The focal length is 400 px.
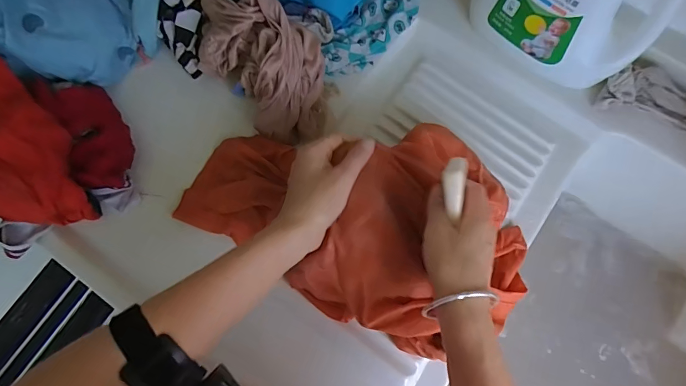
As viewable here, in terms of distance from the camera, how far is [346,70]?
47.6 centimetres

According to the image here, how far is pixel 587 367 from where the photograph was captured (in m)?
0.555

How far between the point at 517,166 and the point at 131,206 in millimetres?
444

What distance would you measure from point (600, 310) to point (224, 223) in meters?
0.527

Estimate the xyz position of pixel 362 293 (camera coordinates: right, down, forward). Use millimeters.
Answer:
(17, 88, 352)

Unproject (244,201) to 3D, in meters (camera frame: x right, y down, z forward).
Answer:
(-0.105, 0.009, 0.431)

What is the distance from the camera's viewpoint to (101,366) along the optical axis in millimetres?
250

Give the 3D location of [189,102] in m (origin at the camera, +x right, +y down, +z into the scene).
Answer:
(-0.181, -0.106, 0.475)

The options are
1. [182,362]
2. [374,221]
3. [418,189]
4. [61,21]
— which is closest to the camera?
[182,362]

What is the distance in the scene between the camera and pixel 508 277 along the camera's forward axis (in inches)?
16.81

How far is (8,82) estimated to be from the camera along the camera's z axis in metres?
0.413

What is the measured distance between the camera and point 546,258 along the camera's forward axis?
0.582m

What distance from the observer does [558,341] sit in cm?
56.6

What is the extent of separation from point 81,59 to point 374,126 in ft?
1.100

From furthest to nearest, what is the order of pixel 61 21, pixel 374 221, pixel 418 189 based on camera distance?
pixel 61 21 > pixel 418 189 > pixel 374 221

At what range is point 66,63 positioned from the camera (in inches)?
17.20

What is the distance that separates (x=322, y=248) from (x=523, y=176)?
26.3 centimetres

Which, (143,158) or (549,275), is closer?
(143,158)

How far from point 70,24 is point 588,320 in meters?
0.746

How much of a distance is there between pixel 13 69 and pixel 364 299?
430 millimetres

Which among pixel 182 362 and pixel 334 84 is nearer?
pixel 182 362

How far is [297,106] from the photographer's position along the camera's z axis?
0.435m
